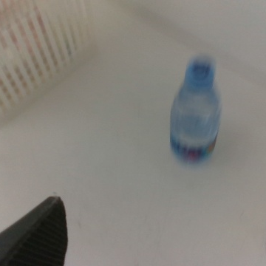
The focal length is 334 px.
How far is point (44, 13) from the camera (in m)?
0.47
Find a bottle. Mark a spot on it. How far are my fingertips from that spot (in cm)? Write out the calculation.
Where the fingertips would meet: pixel (168, 221), depth: about 11.9 cm
Bottle: pixel (194, 119), depth: about 40.0 cm
Ahead = object depth - fingertip depth = 40.0 - 11.9 = 28.1 cm
Right of the fingertips: about 4.7 cm
Down from the fingertips: about -4.7 cm
Distance = sqrt(ahead^2 + right^2 + down^2) = sqrt(28.1^2 + 4.7^2 + (-4.7)^2) = 28.9 cm
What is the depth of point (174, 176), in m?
0.49
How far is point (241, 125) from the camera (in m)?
0.55
